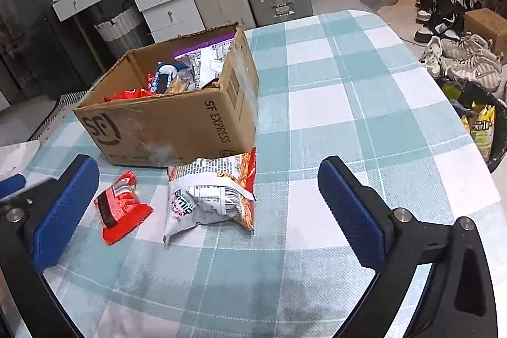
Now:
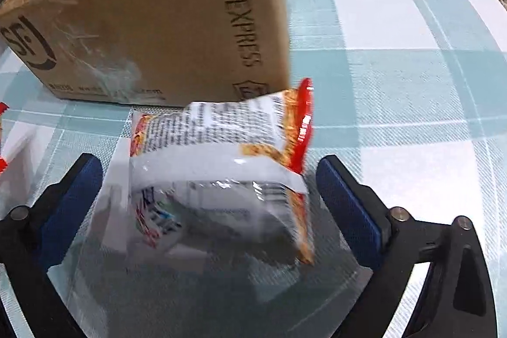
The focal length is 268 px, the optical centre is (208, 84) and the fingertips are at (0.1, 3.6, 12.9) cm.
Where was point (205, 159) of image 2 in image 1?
[202, 178]
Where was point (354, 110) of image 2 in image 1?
[288, 163]
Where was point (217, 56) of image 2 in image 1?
[209, 139]
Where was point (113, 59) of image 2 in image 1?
[158, 141]
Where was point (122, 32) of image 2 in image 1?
[164, 128]
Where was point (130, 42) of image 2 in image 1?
[169, 133]
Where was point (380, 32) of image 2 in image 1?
[314, 116]
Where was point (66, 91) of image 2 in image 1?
[121, 159]
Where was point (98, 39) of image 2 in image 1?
[151, 131]
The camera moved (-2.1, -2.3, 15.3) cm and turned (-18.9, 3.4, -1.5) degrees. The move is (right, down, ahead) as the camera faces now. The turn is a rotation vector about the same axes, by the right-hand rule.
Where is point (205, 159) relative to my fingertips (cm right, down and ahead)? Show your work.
Same point in image 1: (202, 178)
Lens distortion: too large to triangulate
Estimated depth ≈ 9.8 cm
Right of the camera = (x − centre x) × depth / focal length = (205 − 208) × 9.8 / 268 = -0.1 cm
Down from the camera = (y − centre y) × depth / focal length = (159 − 84) × 9.8 / 268 = 2.7 cm
Offset = (right, down, depth) − fingertips = (-0.1, 2.7, 9.8) − (0.1, 3.6, 12.9) = (-0.2, -0.9, -3.1) cm
Between the fingers? maybe
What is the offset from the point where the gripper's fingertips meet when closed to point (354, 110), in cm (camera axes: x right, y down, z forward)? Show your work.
Same point in image 1: (288, 163)
Lens distortion: too large to triangulate
Estimated depth ≈ 15.0 cm
Right of the camera ≈ 9.2 cm
Down from the camera ≈ 1.6 cm
Offset = (right, down, depth) − fingertips = (9.2, 1.6, 15.0) − (0.1, 3.6, 12.9) = (9.1, -2.0, 2.1) cm
Between the fingers? no
